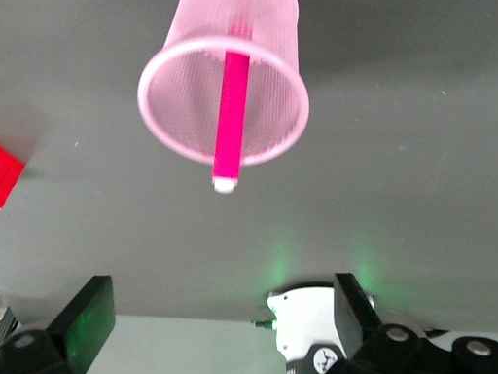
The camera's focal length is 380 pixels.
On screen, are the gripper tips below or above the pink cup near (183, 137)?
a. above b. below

b. below

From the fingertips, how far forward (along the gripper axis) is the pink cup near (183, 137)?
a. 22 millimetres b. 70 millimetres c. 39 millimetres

b. 70 millimetres

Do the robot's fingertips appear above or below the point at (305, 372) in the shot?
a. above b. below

a. above

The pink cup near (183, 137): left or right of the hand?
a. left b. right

a. left

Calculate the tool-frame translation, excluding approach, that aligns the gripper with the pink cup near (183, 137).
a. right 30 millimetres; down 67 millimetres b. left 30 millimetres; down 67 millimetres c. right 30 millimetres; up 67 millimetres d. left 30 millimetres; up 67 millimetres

d. left 30 millimetres; up 67 millimetres

